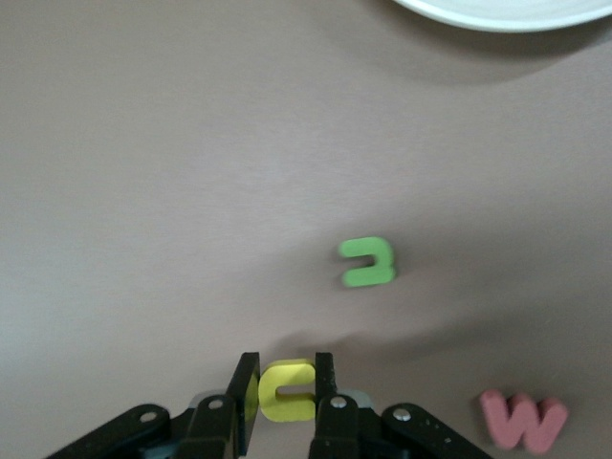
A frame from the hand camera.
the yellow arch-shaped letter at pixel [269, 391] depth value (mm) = 146
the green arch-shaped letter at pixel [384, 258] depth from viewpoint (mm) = 178
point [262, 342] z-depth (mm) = 194
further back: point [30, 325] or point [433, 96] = point [30, 325]
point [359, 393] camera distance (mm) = 174
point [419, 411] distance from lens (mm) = 110
